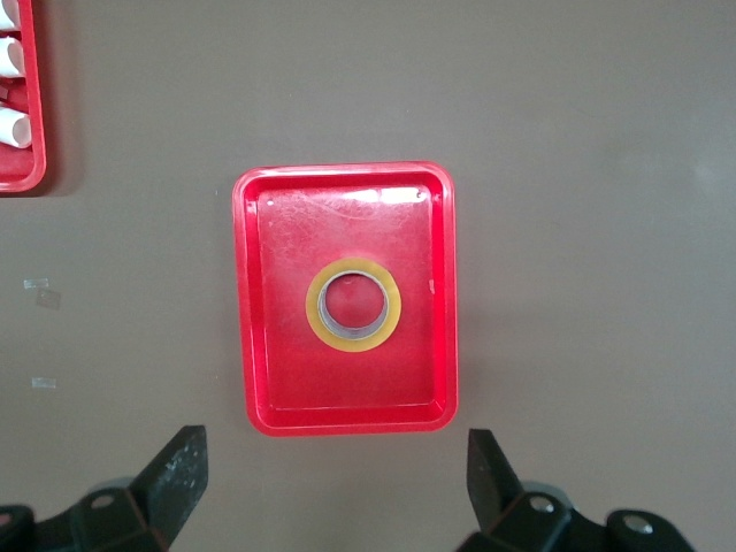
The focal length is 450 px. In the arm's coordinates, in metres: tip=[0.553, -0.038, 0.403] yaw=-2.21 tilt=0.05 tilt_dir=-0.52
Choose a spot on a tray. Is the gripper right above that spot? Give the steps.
Tray: pixel (253, 344)
Where the gripper would land: (361, 302)
Error right in the image ≈ -0.136 m
Error up in the image ≈ -0.049 m
Image right, in the arm's axes = (cos(yaw), sin(yaw)) = (cos(-2.21), sin(-2.21)) = (-0.597, -0.803)
Image up, in the arm's axes = (-sin(yaw), cos(yaw)) = (0.803, -0.597)
Move = error right · image right + error up · image up = -0.136 · (-0.597, -0.803) + (-0.049) · (0.803, -0.597) = (0.042, 0.138) m
Target = tip + move = (0.553, -0.038) + (0.042, 0.138) = (0.595, 0.100) m
Distance to move = √(0.042² + 0.138²) = 0.144 m
Lined up (within 0.02 m)? 0.144 ≥ 0.02, so no
